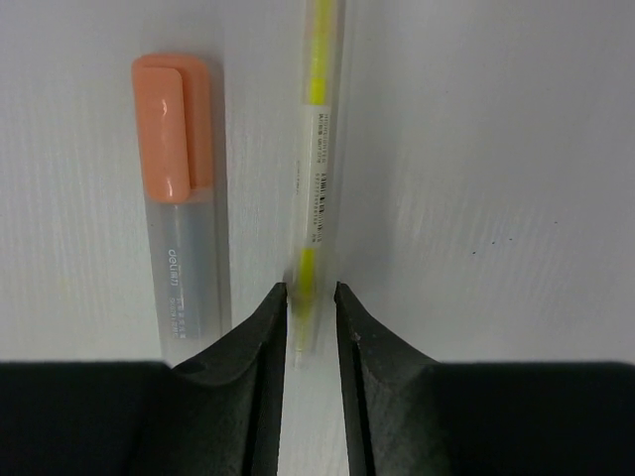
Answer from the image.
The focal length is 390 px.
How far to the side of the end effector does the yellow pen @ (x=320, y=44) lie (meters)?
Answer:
That's 0.004 meters right.
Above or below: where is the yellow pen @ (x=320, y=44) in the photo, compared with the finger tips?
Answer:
In the photo, the yellow pen @ (x=320, y=44) is above the finger tips.
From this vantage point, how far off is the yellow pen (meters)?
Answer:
Roughly 0.125 meters.
